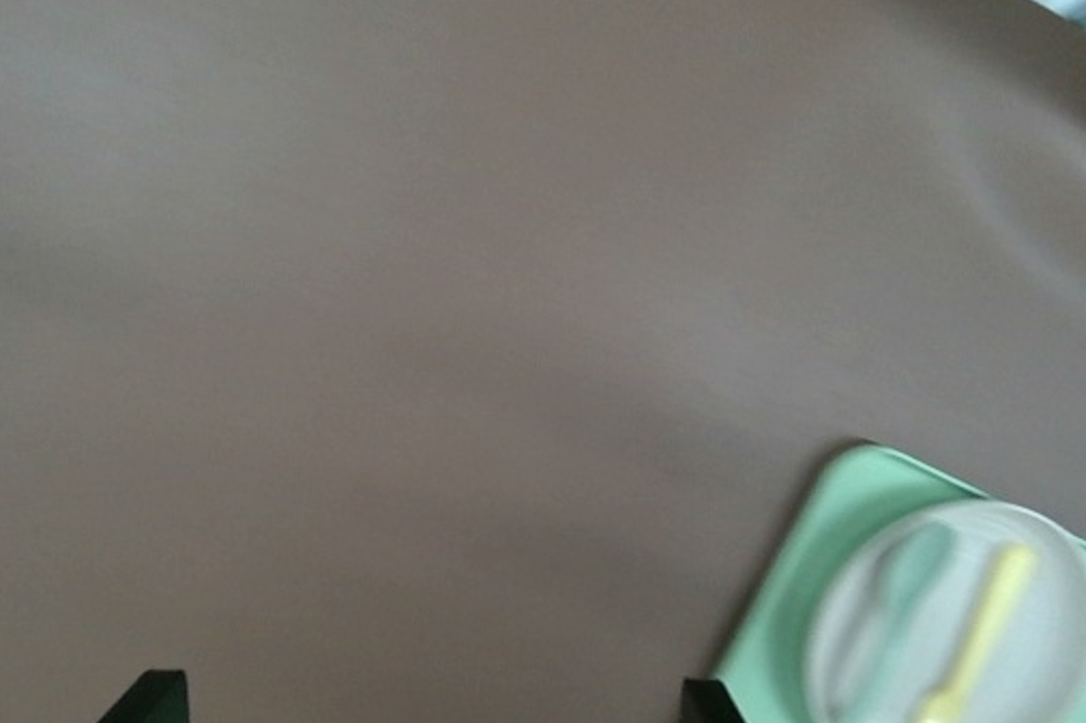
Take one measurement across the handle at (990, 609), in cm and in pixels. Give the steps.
Physical size ~ 10.3 cm
Edge pixels: (951, 689), (1023, 545)
Apparent size = sqrt((1023 - 951)**2 + (689 - 545)**2) = 161 px
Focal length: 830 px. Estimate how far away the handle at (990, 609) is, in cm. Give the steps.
Distance from the camera = focal length * physical size / apparent size = 830 * 10.3 / 161 = 53.1 cm
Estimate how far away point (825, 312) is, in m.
0.496
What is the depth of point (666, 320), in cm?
48.5
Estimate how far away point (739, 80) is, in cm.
46.4
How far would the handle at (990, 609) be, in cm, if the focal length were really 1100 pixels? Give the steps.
Distance from the camera = focal length * physical size / apparent size = 1100 * 10.3 / 161 = 70.4 cm
